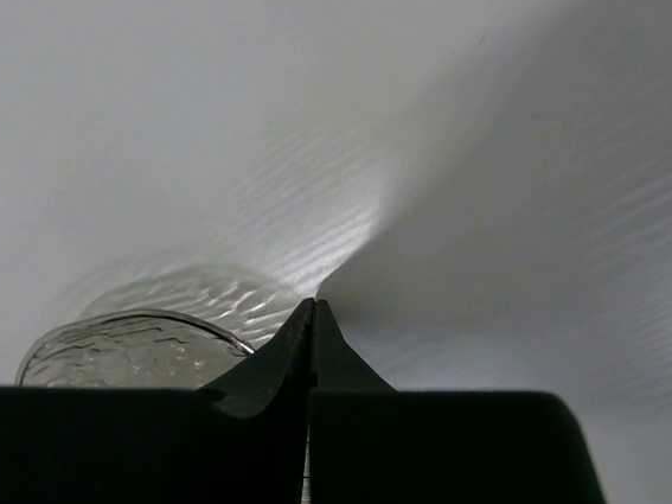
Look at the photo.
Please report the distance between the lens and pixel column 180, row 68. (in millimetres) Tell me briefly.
141 millimetres or so.
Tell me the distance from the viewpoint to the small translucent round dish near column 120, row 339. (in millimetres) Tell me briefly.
Approximately 180 millimetres.
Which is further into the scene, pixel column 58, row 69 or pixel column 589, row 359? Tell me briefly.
Farther: pixel column 58, row 69
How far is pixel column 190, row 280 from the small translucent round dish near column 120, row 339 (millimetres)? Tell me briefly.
roughly 45 millimetres
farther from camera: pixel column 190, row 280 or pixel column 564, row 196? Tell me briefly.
Looks like pixel column 190, row 280.
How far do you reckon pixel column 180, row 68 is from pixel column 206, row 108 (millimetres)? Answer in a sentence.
The distance is about 15 millimetres.
